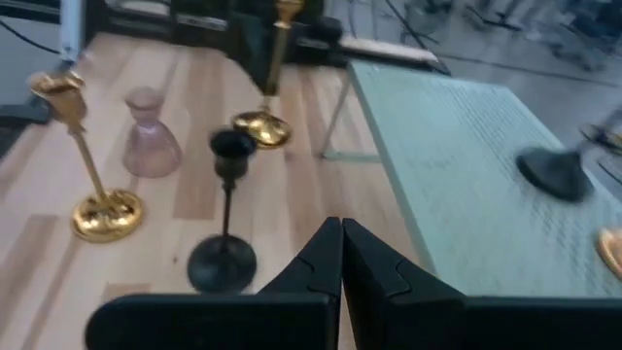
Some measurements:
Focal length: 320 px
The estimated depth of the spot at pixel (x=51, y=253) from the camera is 0.296 m.
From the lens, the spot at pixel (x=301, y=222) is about 0.388 m away.
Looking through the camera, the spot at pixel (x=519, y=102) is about 0.407 m away.
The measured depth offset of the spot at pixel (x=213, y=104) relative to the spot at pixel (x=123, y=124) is 0.075 m.
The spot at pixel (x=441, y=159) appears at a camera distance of 0.279 m.
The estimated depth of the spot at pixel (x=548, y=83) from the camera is 3.569 m.
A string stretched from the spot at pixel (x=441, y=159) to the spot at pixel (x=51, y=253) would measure 0.373 m.
